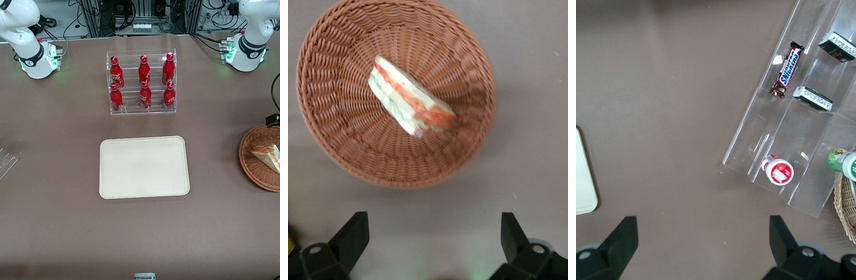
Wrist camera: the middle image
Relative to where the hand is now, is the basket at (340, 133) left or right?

left

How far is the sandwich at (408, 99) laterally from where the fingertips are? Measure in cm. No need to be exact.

left: 4

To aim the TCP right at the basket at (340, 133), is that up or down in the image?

up

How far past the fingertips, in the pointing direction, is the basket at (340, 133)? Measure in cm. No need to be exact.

23

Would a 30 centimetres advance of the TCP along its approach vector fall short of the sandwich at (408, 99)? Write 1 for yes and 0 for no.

0

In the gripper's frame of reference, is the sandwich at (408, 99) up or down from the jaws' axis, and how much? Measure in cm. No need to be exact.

up: 9

